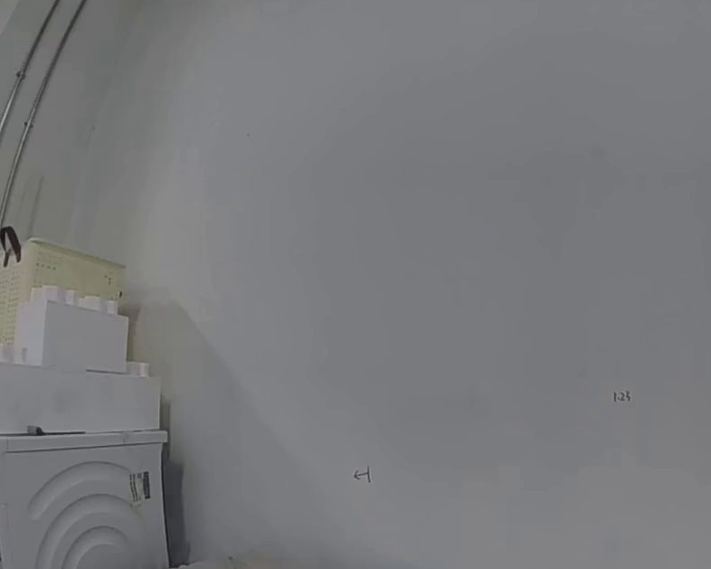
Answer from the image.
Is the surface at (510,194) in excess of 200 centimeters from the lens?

No.

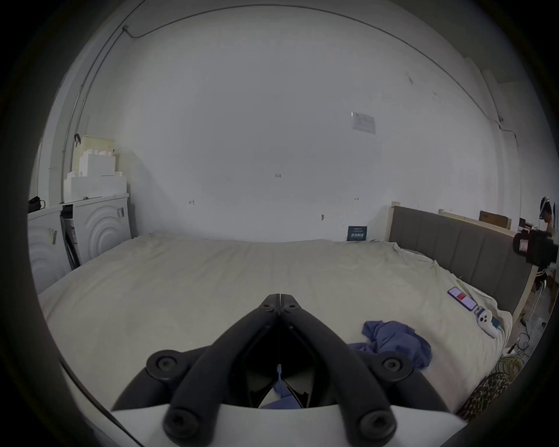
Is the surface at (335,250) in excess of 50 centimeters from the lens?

Yes.

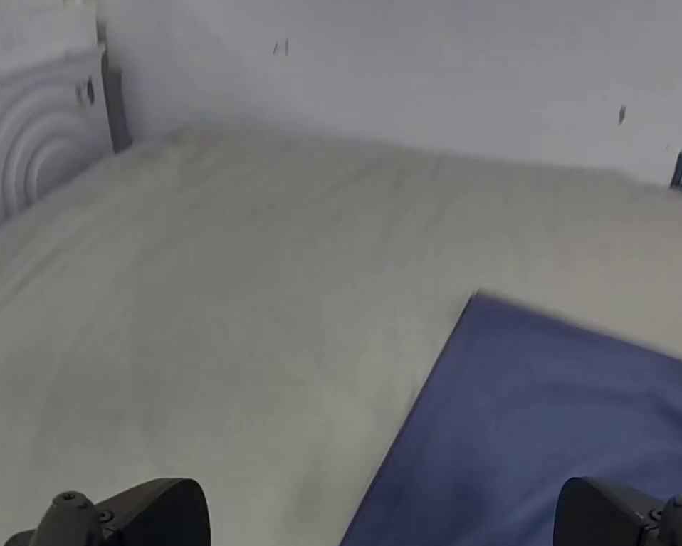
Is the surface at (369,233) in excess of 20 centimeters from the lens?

Yes.

